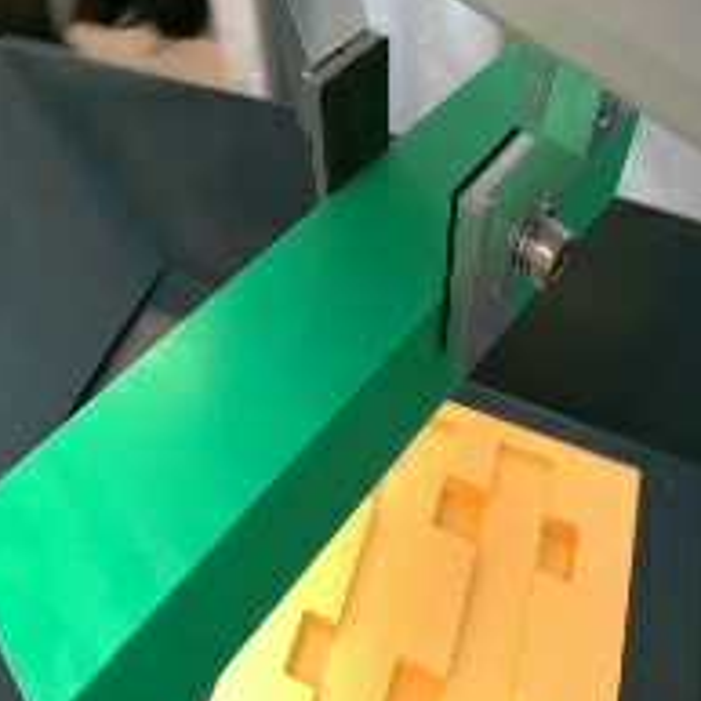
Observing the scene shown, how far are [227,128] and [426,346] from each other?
1.310ft

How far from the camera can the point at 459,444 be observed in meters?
0.41

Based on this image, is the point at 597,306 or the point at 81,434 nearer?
the point at 81,434

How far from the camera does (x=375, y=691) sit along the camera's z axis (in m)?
0.34

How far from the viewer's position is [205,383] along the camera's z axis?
0.380 feet

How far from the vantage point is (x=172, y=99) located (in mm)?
492

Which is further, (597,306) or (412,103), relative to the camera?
(412,103)

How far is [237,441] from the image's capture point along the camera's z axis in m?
0.11

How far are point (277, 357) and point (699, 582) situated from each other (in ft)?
1.36

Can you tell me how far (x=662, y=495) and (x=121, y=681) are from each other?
447 millimetres

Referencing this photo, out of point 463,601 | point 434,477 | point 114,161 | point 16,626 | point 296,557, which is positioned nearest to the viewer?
point 16,626

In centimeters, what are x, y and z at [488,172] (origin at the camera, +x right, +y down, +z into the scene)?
(2.6, -2.5, 10.7)

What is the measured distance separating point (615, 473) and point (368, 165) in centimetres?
31.9

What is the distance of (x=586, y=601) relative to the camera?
34.7 centimetres

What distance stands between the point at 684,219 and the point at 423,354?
319 millimetres

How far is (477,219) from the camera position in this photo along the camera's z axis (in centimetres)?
10.7

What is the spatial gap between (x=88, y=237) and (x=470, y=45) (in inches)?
14.78

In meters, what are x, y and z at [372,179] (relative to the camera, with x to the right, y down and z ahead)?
(0.006, -0.032, 0.146)

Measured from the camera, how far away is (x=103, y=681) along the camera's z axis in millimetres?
92

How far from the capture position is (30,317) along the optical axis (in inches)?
20.08

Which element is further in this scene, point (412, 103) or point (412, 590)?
point (412, 103)

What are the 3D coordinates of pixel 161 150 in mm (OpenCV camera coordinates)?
(-169, -134, 524)

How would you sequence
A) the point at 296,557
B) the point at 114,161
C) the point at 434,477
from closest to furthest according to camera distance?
the point at 296,557, the point at 434,477, the point at 114,161
